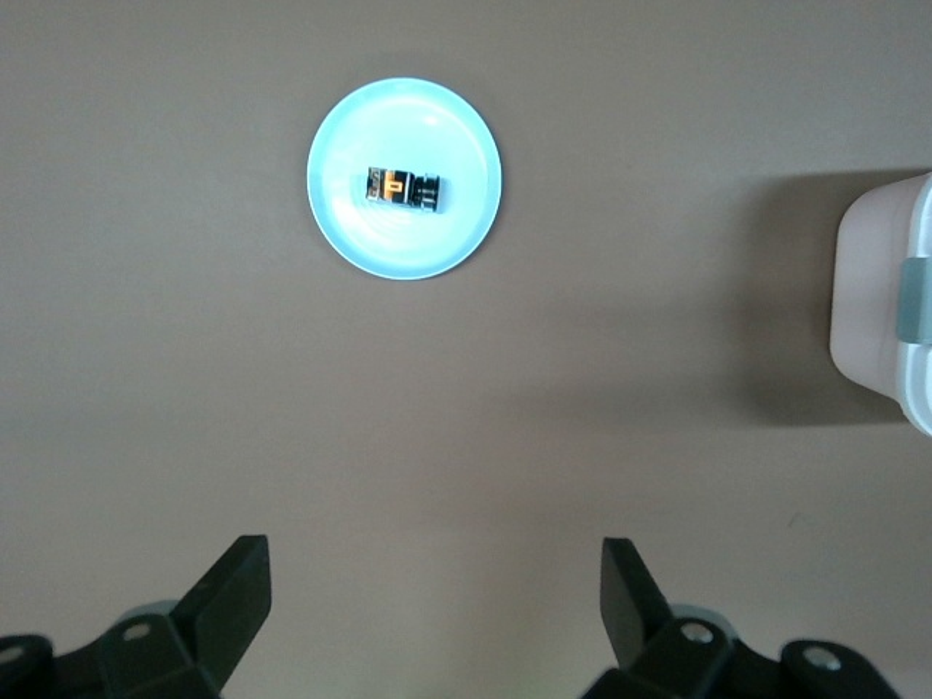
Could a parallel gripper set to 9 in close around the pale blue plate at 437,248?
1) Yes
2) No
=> 1
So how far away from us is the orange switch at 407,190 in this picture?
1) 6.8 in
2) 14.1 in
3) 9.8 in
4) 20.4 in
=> 4
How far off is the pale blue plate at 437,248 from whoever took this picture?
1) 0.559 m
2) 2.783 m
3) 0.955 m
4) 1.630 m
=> 1
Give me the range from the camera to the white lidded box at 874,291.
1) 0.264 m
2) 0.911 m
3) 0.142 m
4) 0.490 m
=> 4
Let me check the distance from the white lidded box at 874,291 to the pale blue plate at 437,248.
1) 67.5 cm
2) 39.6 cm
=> 2
